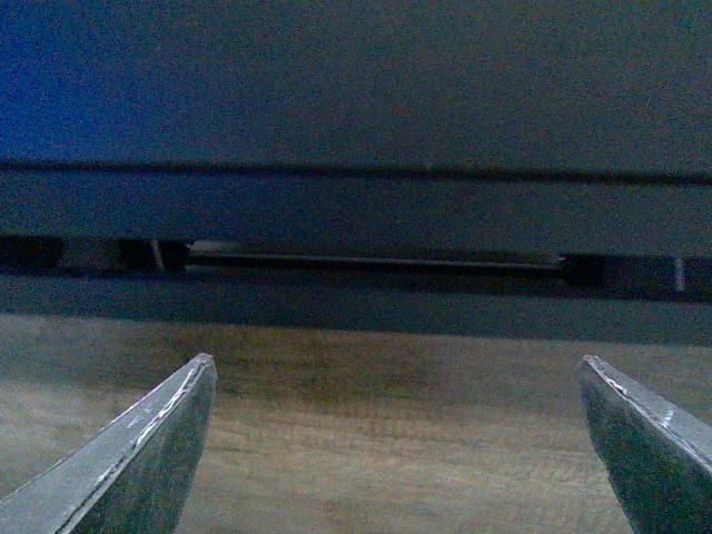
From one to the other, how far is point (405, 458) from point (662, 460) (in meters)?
0.286

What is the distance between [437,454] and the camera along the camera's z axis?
332 mm

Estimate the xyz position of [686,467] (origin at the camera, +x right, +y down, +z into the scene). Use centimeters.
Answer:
(5.4, 3.2, 7.1)

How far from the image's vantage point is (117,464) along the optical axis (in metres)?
0.067

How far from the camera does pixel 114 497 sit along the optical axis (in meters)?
0.065

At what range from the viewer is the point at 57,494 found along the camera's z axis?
61 millimetres

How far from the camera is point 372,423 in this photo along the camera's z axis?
32.5 centimetres

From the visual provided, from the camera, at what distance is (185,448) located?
0.086m

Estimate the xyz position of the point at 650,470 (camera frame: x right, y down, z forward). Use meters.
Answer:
(0.053, 0.036, 0.079)

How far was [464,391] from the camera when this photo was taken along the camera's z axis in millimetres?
306

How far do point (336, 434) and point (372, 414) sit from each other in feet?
0.117

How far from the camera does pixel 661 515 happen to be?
3.02 inches

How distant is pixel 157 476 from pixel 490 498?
1.107ft

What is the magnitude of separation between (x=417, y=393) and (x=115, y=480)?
0.872ft

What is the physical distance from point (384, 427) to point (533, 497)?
13.3 cm

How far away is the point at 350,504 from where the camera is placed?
36.9 cm

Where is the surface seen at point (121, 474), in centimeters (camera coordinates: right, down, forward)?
(-3.6, 3.1, 6.7)
